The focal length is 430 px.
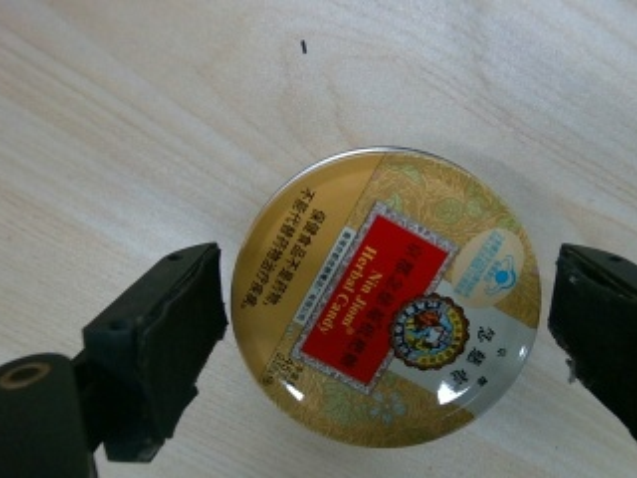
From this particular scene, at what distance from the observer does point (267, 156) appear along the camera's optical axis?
115 millimetres

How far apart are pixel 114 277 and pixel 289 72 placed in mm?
74

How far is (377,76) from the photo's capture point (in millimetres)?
110

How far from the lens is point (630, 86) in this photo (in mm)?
106

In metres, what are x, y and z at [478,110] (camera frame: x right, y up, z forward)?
(0.042, 0.033, 0.110)

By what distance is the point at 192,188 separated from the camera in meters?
0.118

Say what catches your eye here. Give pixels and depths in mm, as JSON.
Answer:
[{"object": "round gold tin", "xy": [385, 299], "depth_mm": 96}]

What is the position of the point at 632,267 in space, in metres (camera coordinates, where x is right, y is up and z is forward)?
(0.055, -0.005, 0.072)

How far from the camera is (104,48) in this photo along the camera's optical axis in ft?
0.372

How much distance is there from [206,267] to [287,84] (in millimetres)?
54

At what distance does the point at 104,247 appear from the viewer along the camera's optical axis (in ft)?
0.403

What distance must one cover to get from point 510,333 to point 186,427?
0.096 m

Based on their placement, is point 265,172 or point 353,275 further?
point 265,172

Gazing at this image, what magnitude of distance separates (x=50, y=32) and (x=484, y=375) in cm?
13.6

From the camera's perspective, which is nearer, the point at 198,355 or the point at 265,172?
the point at 198,355

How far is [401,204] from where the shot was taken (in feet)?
0.301

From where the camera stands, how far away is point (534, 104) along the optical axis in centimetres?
10.8
